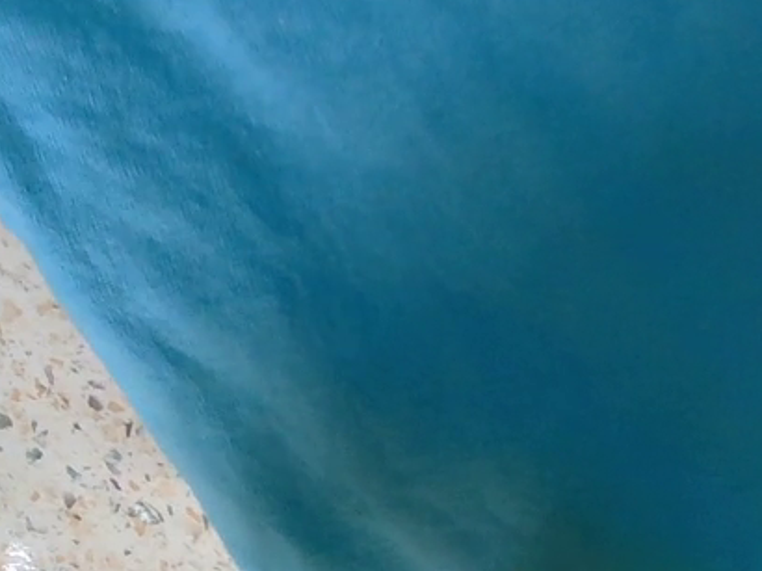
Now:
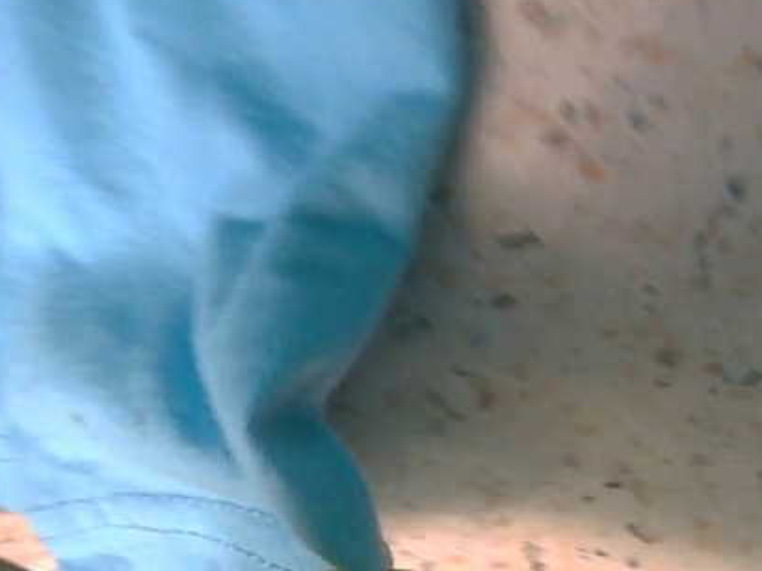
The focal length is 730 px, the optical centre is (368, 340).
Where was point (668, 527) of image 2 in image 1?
out of view
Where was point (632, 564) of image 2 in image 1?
out of view
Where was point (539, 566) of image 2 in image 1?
out of view
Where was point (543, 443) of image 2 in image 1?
out of view
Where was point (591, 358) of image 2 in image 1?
out of view
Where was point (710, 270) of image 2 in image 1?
out of view
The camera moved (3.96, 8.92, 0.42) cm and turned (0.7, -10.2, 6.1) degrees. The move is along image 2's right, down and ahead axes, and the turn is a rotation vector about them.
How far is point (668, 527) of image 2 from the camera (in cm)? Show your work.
In image 1: out of view, so can't triangulate
Estimated depth ≈ 10.3 cm
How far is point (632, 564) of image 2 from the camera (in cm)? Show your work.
In image 1: out of view, so can't triangulate
Estimated depth ≈ 10.8 cm
